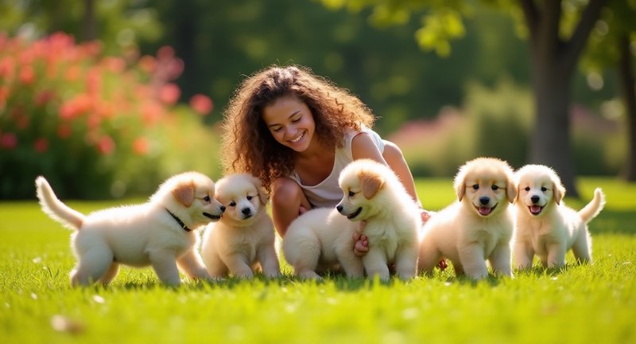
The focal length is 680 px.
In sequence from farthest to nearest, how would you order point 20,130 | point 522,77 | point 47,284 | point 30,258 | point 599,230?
point 522,77 → point 20,130 → point 599,230 → point 30,258 → point 47,284

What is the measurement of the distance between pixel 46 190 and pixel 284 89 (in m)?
1.79

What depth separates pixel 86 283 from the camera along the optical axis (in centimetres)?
387

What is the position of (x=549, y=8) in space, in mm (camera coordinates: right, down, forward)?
(3883, -2738, 11438)

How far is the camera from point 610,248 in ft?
18.1

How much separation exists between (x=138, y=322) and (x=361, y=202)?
1694mm

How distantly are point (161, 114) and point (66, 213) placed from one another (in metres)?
10.6

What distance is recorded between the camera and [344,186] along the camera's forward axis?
411 centimetres

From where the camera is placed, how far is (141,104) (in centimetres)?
1379

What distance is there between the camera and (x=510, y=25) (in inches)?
1366

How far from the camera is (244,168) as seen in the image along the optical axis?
5.24 meters

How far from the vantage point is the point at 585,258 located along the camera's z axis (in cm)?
480

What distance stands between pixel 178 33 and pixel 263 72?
31387 mm

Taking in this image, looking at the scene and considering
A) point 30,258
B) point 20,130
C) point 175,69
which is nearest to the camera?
point 30,258

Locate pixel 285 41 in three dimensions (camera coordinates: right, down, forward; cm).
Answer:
(-165, -648, 3403)

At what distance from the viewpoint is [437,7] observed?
12.9 m

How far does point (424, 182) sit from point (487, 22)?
18.9 m

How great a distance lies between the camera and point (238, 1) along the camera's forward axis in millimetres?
34281

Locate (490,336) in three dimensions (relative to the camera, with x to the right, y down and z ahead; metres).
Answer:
(0.62, 0.59, 2.47)

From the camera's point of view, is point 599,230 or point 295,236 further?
point 599,230

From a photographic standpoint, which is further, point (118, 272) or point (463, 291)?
point (118, 272)

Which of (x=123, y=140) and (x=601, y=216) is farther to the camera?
(x=123, y=140)

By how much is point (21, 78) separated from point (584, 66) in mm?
13000
